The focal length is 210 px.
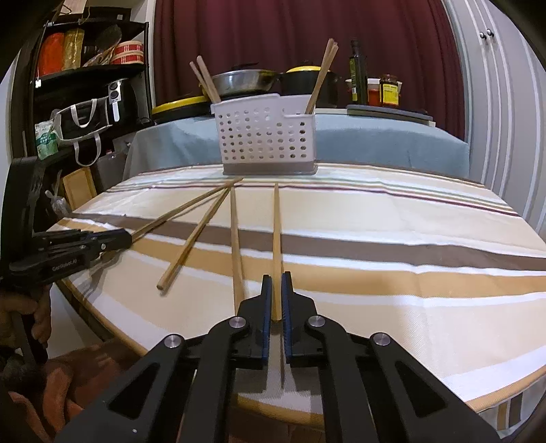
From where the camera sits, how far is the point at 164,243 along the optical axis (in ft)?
0.638

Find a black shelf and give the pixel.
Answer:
[85,71]

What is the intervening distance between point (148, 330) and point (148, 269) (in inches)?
2.73

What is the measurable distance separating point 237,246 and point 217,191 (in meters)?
0.162

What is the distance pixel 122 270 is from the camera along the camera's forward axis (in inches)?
6.29

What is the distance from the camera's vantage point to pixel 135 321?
11.1 centimetres

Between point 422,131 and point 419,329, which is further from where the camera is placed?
point 422,131

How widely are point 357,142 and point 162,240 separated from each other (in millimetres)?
507

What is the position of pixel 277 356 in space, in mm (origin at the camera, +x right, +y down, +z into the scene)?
(1, 65, 94)

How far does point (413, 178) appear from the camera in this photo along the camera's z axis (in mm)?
318

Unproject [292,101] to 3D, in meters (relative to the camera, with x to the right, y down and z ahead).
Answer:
(0.032, -0.242, 0.338)

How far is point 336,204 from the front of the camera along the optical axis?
240 millimetres

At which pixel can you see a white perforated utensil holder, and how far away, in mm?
[266, 136], 334 mm

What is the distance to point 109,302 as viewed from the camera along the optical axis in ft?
0.408

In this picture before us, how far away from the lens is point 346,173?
13.76 inches

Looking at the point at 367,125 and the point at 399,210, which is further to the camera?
the point at 367,125

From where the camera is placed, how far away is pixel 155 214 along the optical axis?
10.38 inches

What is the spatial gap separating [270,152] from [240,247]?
0.748 ft

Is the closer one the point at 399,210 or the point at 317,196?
the point at 399,210
